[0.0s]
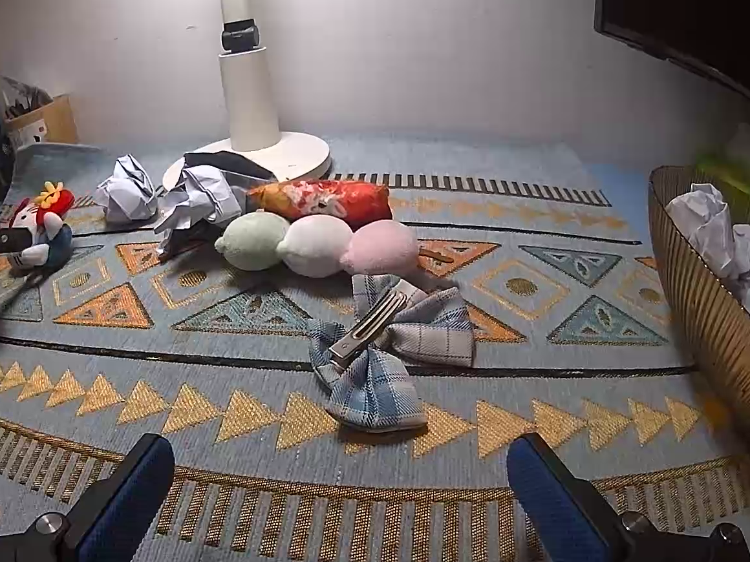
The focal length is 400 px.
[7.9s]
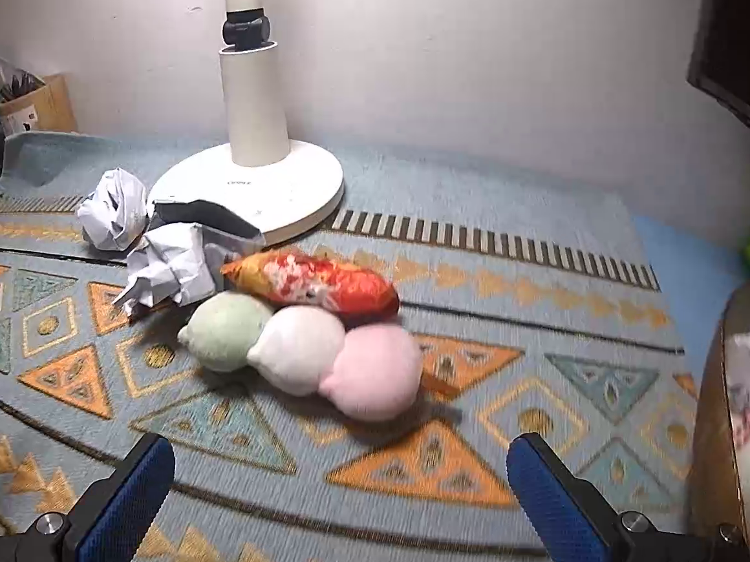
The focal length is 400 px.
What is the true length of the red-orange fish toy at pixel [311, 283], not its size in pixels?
Approximately 84 millimeters

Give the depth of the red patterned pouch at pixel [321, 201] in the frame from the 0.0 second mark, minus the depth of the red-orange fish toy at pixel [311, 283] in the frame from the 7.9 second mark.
41 millimeters

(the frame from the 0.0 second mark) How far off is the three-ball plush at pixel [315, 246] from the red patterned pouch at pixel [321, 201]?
Approximately 37 millimeters

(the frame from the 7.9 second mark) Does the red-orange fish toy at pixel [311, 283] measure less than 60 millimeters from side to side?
Yes

